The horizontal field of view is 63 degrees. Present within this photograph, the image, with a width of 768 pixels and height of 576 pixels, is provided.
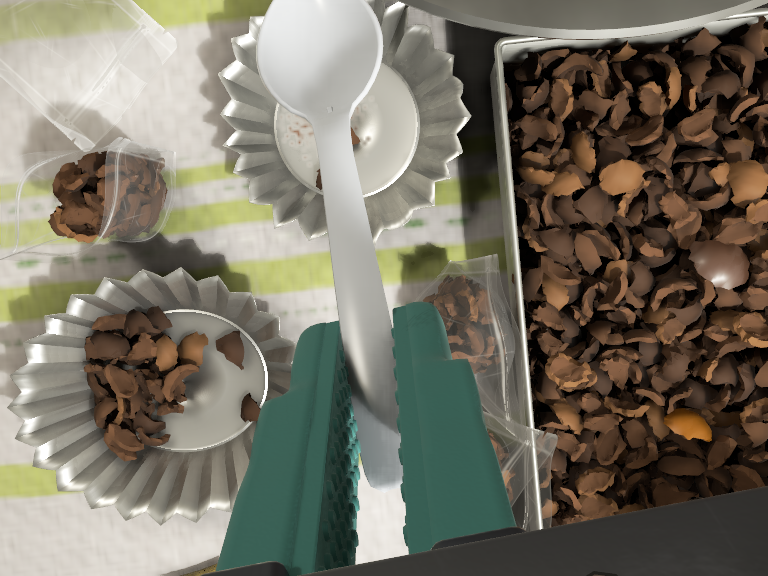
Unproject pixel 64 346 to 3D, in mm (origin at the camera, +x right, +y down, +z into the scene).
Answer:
(-184, 34, 364)

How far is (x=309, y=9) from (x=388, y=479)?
0.139 metres

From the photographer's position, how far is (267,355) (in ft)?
1.238

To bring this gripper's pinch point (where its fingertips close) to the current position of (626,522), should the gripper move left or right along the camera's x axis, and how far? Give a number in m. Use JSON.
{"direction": "right", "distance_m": 0.025}

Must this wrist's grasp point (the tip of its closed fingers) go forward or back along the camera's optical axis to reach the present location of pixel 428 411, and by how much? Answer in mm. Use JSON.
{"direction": "back", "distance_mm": 46}

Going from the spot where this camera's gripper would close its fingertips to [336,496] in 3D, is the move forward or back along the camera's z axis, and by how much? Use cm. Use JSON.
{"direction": "back", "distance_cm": 4.9}

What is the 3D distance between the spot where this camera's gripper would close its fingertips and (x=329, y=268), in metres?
0.232

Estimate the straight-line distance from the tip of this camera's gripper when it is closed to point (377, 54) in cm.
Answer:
8.1

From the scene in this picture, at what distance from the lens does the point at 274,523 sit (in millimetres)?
90

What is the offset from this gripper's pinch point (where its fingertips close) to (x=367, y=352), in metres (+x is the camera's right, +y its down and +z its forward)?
(-0.002, 0.000, -0.013)

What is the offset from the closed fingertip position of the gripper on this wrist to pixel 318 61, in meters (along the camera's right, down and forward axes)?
(-0.017, -0.081, 0.033)

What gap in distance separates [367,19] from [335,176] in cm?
5.5

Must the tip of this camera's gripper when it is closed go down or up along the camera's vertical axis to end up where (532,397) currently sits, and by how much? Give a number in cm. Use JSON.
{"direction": "down", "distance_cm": 4.8}

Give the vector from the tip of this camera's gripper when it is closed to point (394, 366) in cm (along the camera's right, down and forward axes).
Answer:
(0.4, 0.2, -1.5)

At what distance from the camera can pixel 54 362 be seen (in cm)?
35.9

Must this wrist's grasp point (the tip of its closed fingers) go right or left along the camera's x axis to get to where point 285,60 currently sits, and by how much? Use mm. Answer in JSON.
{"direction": "left", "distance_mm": 27}

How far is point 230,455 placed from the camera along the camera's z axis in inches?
14.94

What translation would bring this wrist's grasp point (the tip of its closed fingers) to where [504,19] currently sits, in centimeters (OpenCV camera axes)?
(5.3, -12.8, 11.5)

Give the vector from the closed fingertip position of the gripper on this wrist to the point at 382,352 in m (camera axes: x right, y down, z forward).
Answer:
(0.002, -0.001, -0.014)
